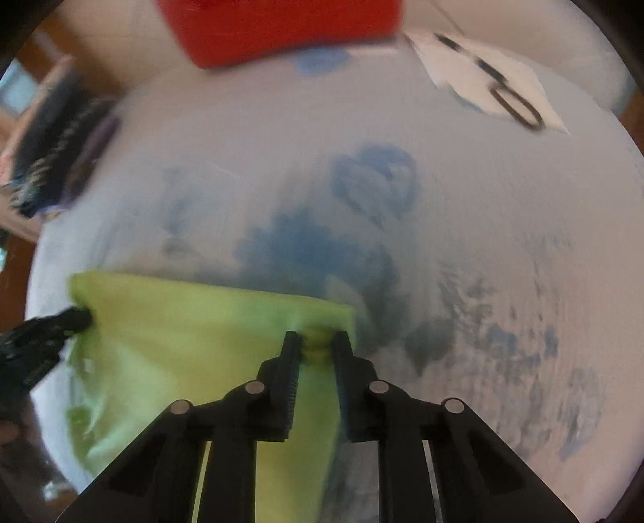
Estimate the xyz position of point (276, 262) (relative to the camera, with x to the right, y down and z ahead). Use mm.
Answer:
(-21, -5, 141)

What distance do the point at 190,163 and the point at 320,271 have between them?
0.158m

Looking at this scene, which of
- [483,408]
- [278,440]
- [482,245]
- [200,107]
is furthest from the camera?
[200,107]

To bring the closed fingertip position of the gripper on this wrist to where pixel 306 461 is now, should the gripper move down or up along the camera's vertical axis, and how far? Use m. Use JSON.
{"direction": "down", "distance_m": 0.069}

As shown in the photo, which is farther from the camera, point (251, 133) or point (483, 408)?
point (251, 133)

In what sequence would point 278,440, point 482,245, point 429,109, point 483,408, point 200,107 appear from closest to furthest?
1. point 278,440
2. point 483,408
3. point 482,245
4. point 429,109
5. point 200,107

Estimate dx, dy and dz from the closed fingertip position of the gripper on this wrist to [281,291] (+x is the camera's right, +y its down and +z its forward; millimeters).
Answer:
(-19, -25, 7)

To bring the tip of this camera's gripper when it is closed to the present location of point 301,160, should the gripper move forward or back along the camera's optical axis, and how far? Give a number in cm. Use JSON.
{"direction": "forward", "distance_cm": 2.9}

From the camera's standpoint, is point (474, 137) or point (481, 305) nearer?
point (481, 305)

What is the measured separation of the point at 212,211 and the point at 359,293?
0.115m

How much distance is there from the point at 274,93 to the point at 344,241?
17.2 centimetres

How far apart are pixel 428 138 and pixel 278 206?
11.6 cm

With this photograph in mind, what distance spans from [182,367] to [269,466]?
7.9cm

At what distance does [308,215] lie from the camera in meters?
0.145

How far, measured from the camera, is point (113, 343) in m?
0.141

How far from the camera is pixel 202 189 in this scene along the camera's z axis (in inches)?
6.79

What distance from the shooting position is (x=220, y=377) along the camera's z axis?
12.4cm

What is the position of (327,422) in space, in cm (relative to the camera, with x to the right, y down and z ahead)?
(0.7, 7.9, 11.1)

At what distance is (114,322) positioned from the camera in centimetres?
14.4

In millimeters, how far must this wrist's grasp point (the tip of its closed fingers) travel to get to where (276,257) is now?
51

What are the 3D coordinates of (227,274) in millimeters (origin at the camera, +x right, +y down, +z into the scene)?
(-53, 2, 146)

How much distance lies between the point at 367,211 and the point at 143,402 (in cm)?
19.7

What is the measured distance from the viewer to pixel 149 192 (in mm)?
193

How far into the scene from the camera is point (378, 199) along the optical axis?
0.452ft

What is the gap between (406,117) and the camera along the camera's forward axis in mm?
151

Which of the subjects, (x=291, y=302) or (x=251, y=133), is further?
(x=251, y=133)

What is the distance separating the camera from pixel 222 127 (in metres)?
0.192
